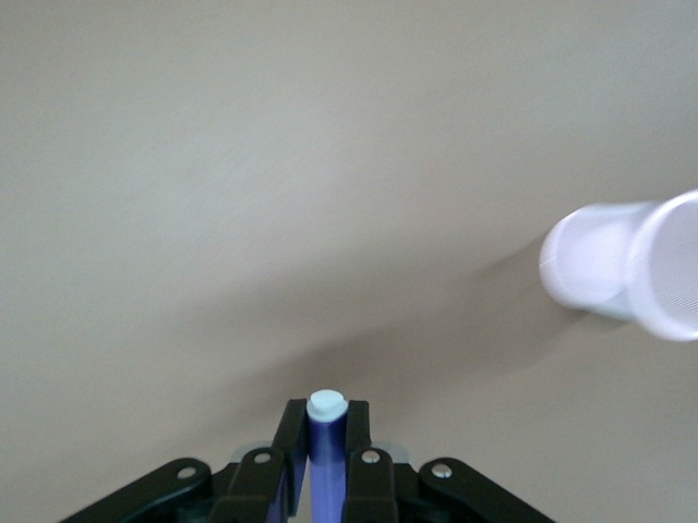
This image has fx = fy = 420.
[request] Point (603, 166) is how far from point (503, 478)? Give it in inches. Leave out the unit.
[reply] 10.2
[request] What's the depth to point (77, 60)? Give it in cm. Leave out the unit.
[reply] 26.7
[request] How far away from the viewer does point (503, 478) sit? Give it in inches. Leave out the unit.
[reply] 13.1
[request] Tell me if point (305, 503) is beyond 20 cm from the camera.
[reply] yes
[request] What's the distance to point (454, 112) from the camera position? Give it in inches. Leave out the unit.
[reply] 12.1
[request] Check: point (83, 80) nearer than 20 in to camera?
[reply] yes
